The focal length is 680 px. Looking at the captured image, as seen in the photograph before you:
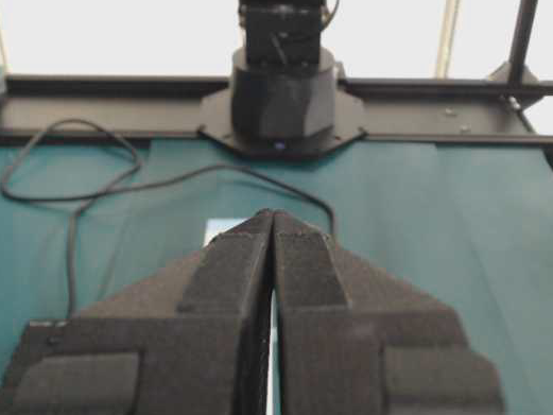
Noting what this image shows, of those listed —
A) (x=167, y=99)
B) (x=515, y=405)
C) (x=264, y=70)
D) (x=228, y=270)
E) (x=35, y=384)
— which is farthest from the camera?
(x=167, y=99)

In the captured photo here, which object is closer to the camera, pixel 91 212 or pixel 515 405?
pixel 515 405

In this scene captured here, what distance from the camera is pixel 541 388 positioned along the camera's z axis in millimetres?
495

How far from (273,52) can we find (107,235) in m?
0.276

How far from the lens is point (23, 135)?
0.796m

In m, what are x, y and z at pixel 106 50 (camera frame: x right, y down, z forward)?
(-0.330, -0.305, 1.312)

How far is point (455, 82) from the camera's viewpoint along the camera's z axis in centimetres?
94.1

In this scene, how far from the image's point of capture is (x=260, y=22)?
2.422 ft

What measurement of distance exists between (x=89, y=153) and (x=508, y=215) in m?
0.470

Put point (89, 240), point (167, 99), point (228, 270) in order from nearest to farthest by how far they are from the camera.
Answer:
1. point (228, 270)
2. point (89, 240)
3. point (167, 99)

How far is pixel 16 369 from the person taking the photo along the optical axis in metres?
0.495

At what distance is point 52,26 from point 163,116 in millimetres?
560

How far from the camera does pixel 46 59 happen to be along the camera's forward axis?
1.324 metres

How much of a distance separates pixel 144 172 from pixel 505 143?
0.425 metres

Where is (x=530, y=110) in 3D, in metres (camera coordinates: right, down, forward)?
(0.346, -0.132, 0.912)

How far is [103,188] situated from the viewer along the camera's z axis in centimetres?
72.0

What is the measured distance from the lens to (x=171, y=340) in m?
0.079

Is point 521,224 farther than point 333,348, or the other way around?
point 521,224

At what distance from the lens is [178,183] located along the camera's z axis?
72.9 cm

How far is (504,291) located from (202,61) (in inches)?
35.24

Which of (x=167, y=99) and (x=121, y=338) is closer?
(x=121, y=338)

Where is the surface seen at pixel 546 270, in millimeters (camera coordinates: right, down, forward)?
(246, 57, 612)

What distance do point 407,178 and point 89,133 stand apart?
373 millimetres
